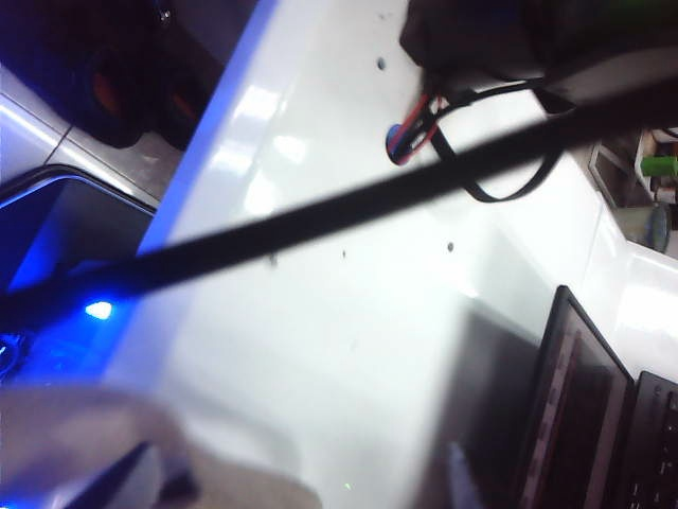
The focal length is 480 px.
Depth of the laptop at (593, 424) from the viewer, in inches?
13.4
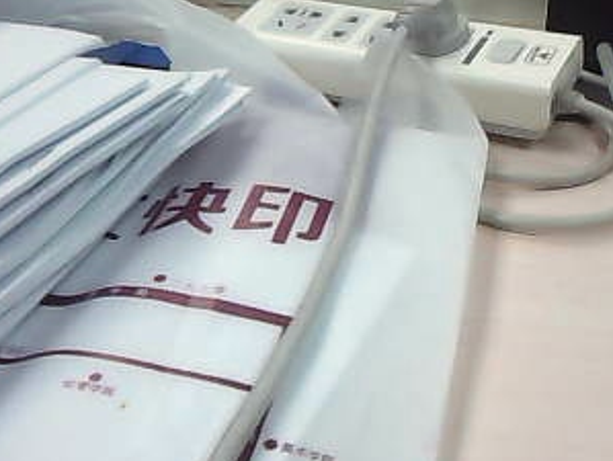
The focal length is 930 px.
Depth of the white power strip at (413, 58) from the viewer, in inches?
18.1
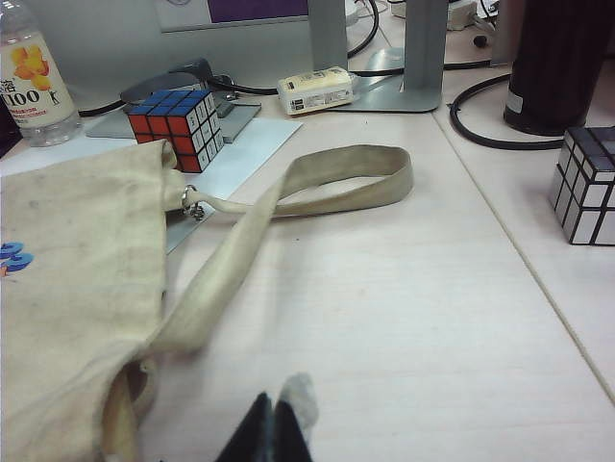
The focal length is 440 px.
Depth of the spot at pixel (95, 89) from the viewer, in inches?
22.0
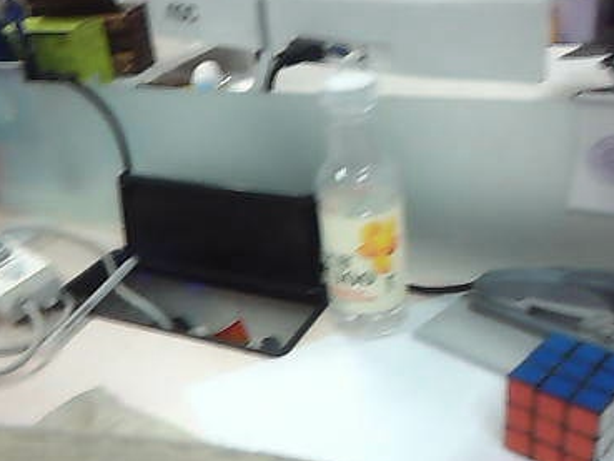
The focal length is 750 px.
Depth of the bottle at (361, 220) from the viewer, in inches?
22.0
